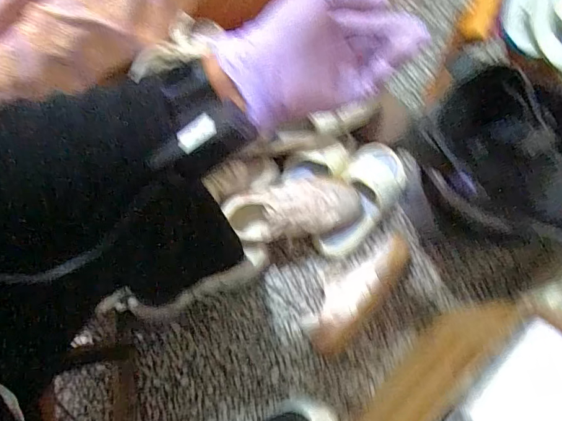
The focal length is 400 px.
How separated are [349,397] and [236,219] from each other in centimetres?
37.3

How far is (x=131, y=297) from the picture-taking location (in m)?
0.649

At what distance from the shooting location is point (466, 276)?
73.5 cm

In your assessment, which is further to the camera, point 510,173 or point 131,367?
point 131,367

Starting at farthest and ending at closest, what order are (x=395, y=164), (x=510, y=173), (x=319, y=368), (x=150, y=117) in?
(x=395, y=164), (x=319, y=368), (x=510, y=173), (x=150, y=117)

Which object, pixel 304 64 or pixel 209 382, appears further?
pixel 209 382

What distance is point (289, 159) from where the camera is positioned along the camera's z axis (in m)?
0.745

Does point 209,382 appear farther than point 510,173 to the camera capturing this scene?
Yes

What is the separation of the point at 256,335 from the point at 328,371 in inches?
5.65

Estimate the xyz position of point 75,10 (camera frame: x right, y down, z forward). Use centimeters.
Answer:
(-25.5, -24.9, 49.9)

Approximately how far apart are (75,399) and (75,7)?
64.4cm

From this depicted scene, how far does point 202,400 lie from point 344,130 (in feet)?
1.807

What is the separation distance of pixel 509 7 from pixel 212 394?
29.79 inches

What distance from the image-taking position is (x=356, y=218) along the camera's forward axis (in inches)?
28.59

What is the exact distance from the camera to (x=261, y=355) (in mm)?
723

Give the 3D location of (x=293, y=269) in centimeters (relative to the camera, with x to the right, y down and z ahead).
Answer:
(2.4, 11.1, 75.2)

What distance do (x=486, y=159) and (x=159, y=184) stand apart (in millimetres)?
365

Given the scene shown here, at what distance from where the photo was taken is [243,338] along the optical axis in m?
0.732

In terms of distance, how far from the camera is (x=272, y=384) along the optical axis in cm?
70.6

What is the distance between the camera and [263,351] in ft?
2.378

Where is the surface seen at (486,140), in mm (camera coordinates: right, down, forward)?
(222, -75, 424)

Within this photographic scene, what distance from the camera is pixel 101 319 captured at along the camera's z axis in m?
0.659

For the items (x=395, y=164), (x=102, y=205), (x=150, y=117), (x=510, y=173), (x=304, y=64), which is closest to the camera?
(x=304, y=64)
